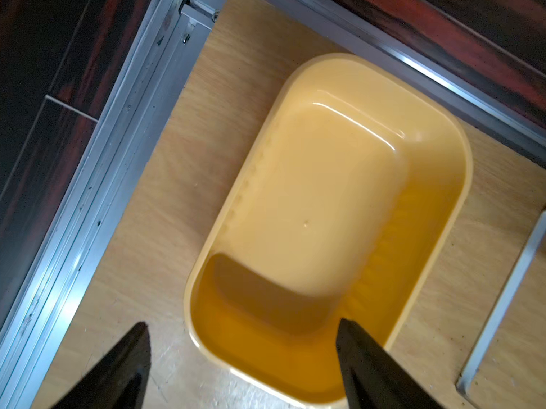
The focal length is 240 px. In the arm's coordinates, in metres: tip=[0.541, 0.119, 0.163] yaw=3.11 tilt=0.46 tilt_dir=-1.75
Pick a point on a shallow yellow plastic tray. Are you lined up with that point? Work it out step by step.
Shallow yellow plastic tray: pixel (345, 199)
Where the gripper would land: (229, 245)
Error right in the image: about 0.123 m
Error up in the image: about 0.044 m
Image right, in the arm's axes = (cos(yaw), sin(yaw)) = (cos(3.11), sin(3.11)) = (-1.000, 0.032)
Image up, in the arm's axes = (-sin(yaw), cos(yaw)) = (-0.032, -1.000)
Move = error right * image right + error up * image up = 0.123 * (-1.000, 0.032) + 0.044 * (-0.032, -1.000) = (-0.124, -0.040) m
Goal = tip + move = (0.541, 0.119) + (-0.124, -0.040) = (0.417, 0.079) m
Distance to move = sqrt((-0.124)^2 + (-0.040)^2) = 0.130 m
Lined up (within 0.02 m)? 0.130 >= 0.02, so no
